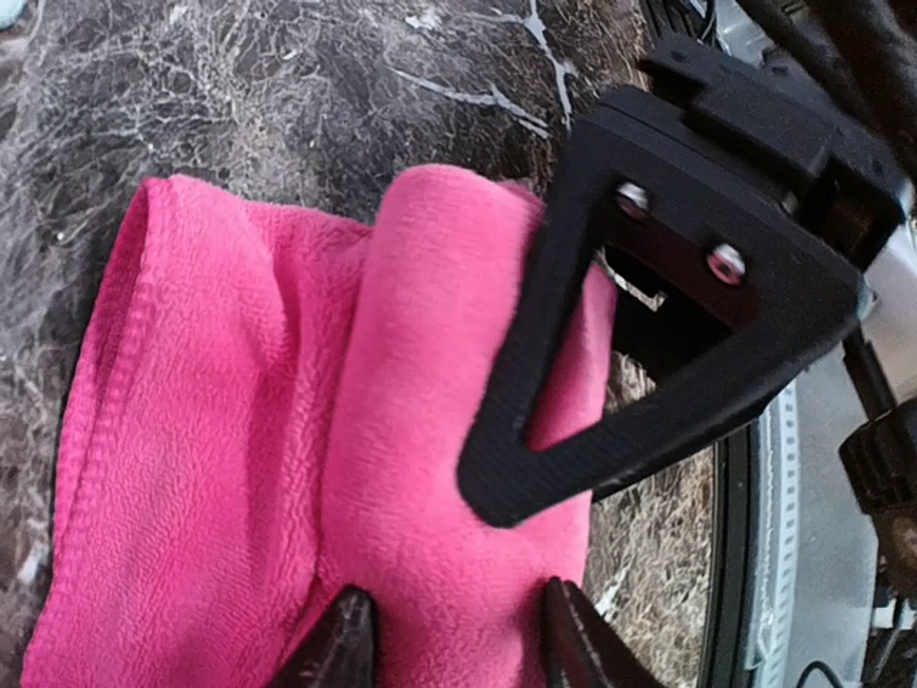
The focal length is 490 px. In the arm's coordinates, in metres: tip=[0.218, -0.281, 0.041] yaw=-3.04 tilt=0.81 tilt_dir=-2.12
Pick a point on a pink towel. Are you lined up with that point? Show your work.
Pink towel: pixel (284, 361)
Going straight down, the gripper lands at: (458, 606)
Error right in the picture ~ -0.033 m
Error up in the picture ~ 0.052 m
Picture right, in the arm's axes = (cos(yaw), sin(yaw)) = (cos(-3.04), sin(-3.04)) = (-0.995, -0.101)
Picture up, in the arm's axes = (-sin(yaw), cos(yaw)) = (0.101, -0.995)
Move = error right * picture right + error up * picture up = -0.033 * (-0.995, -0.101) + 0.052 * (0.101, -0.995) = (0.038, -0.048) m
Goal = tip + move = (0.218, -0.281) + (0.038, -0.048) = (0.256, -0.329) m
Distance to move = sqrt(0.038**2 + (-0.048)**2) = 0.061 m
Lined up (within 0.02 m)? 0.061 >= 0.02, so no
